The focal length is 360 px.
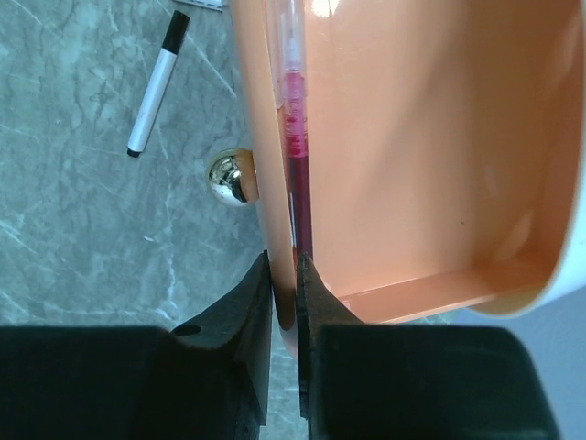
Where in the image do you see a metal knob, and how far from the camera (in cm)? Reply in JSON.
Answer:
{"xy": [231, 177], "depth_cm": 14.5}

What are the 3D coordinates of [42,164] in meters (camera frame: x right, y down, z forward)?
(-0.218, -0.045, 0.301)

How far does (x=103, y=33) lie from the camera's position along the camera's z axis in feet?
0.901

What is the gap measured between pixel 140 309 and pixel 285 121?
317 mm

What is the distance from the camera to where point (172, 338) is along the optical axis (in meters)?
0.041

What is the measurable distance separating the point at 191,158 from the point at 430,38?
0.747 feet

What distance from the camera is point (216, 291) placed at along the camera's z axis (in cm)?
39.7

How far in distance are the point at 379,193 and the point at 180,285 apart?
265 millimetres

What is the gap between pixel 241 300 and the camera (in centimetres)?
9.5

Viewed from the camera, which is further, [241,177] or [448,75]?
[448,75]

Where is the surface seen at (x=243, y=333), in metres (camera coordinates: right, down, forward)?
(-0.011, 0.023, 0.072)

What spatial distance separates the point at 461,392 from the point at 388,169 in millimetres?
173

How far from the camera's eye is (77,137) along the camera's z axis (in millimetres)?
299

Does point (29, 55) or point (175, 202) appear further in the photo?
point (175, 202)

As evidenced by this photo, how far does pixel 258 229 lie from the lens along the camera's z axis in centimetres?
37.8

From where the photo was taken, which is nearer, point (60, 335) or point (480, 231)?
point (60, 335)

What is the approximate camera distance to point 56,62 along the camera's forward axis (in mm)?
275

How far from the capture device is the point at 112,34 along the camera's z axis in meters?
0.276
